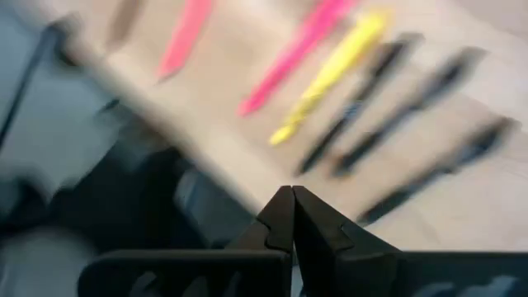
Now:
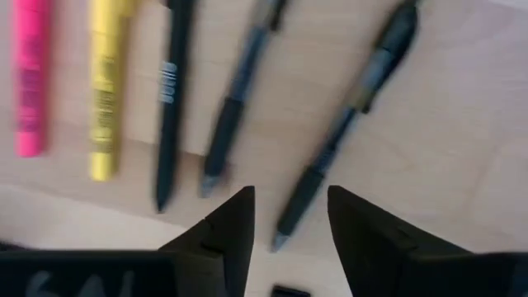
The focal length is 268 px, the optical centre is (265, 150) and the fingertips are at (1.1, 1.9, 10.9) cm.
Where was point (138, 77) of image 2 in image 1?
[329, 100]
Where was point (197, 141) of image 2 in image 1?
[342, 147]
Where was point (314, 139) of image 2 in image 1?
[411, 175]
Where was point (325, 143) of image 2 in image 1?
[418, 179]
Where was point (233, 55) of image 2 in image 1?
[388, 112]
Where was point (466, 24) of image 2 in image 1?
out of view
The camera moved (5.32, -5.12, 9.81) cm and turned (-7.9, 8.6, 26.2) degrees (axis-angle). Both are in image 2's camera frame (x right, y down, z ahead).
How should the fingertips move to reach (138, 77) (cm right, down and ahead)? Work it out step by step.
Same point in image 1: (329, 100)
Lens distortion: small
Corrected for the turn = (329, 100) rotated by (7.9, -8.6, -26.2) degrees = (253, 48)
Parallax in x = 253 - 138 = 115 px
Pixels from centre = 253 - 265 = -12 px
Depth = (focal length * move right - pixels from centre * move ahead) / parallax = (268 * 5.32 - (-12) * 9.81) / 115 = (1425.76 - (-117.72)) / 115 = 1543.48 / 115 = 13.4 cm
Right of the camera = (x - centre x) * depth / focal length = (138 - 265) * 13.4 / 268 = -6.3 cm
Down from the camera = (y - centre y) * depth / focal length = (77 - 150) * 13.4 / 268 = -3.7 cm
From the fingertips = (right, down, depth) - fingertips = (-6.3, -3.7, 13.4) - (1.1, 1.9, 10.9) = (-7.4, -5.6, 2.5) cm
Between the fingers? no
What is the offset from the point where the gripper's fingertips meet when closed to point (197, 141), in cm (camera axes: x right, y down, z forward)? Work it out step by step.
Same point in image 1: (342, 147)
Lens distortion: small
Corrected for the turn = (342, 147) rotated by (7.9, -8.6, -26.2) degrees = (285, 87)
Parallax in x = 285 - 197 = 88 px
Pixels from centre = 285 - 265 = 20 px
Depth = (focal length * move right - pixels from centre * move ahead) / parallax = (268 * 5.32 - 20 * 9.81) / 88 = (1425.76 - 196.2) / 88 = 1229.56 / 88 = 14.0 cm
Right of the camera = (x - centre x) * depth / focal length = (197 - 265) * 14.0 / 268 = -3.6 cm
Down from the camera = (y - centre y) * depth / focal length = (141 - 150) * 14.0 / 268 = -0.5 cm
From the fingertips = (right, down, depth) - fingertips = (-3.6, -0.5, 14.0) - (1.1, 1.9, 10.9) = (-4.7, -2.4, 3.1) cm
Between the fingers? no
